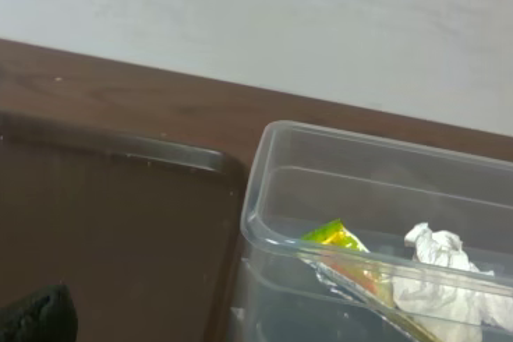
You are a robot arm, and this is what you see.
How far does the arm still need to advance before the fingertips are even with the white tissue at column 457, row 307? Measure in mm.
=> approximately 147mm
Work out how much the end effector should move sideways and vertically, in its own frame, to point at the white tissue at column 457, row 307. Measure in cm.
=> 10.5cm to the right; 13.4cm down
